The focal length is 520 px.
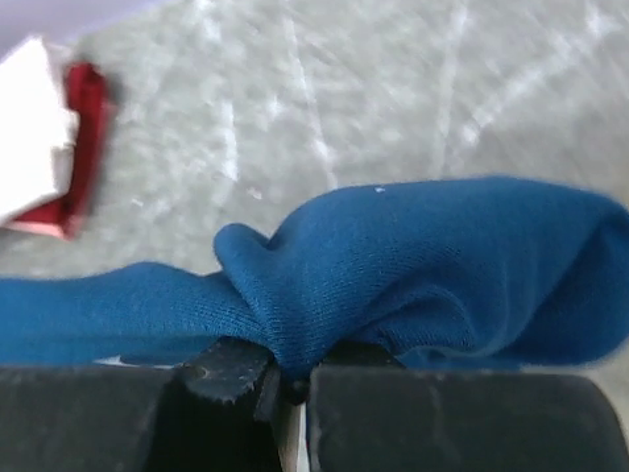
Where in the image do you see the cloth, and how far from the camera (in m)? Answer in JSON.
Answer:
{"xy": [422, 268], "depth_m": 0.118}

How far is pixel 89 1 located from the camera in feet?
2.273

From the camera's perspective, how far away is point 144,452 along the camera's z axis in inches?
1.28

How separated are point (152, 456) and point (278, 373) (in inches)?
1.81

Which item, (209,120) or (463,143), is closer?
(463,143)

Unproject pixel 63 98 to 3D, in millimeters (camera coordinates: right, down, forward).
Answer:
(-324, -178, 666)

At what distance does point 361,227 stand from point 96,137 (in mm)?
640

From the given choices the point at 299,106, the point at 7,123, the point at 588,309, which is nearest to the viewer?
the point at 588,309

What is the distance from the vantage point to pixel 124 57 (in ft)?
2.296

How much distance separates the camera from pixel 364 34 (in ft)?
1.737

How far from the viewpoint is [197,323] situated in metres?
0.108

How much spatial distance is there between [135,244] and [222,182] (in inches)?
5.67

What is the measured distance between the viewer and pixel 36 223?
68.1 centimetres

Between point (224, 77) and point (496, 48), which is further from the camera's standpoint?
point (224, 77)

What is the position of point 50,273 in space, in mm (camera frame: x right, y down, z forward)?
(-355, 50, 706)

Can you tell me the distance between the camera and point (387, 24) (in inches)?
20.40

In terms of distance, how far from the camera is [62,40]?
77.5 cm

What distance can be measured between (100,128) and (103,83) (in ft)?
0.192
